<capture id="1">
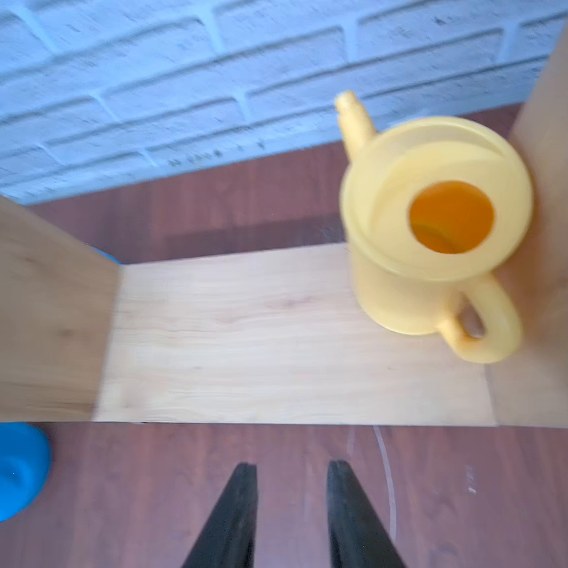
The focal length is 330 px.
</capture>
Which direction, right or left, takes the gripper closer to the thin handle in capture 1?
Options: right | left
right
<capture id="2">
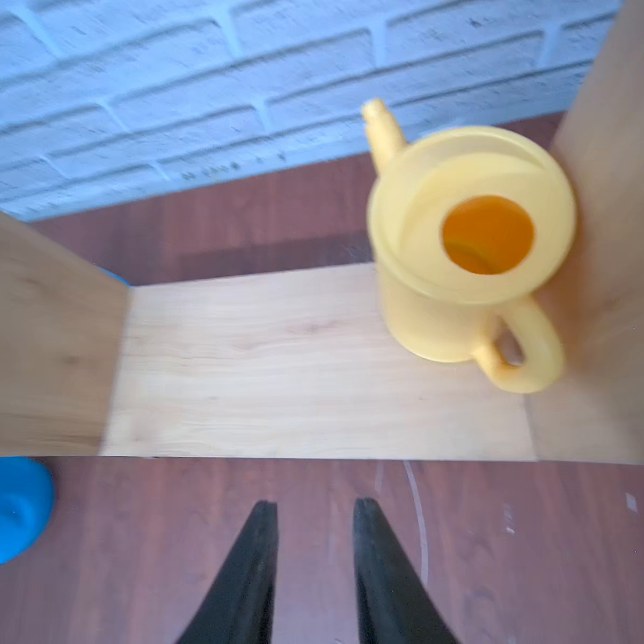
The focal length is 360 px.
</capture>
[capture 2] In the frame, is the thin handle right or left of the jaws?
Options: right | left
right
